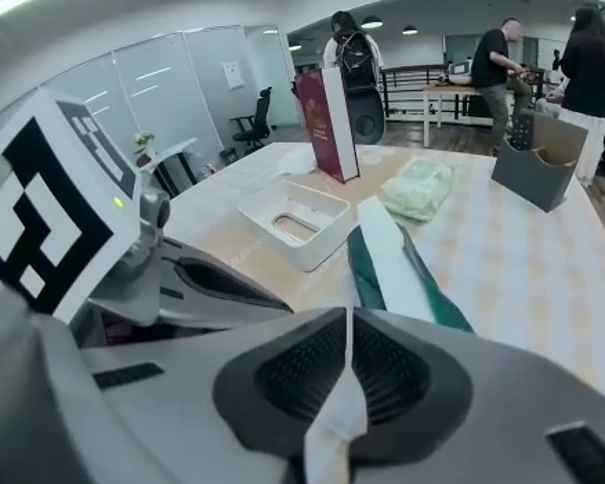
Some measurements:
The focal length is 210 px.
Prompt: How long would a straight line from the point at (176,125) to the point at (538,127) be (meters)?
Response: ~3.81 m.

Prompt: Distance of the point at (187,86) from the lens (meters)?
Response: ~2.61 m.

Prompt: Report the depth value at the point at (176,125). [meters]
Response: ~2.75 m.

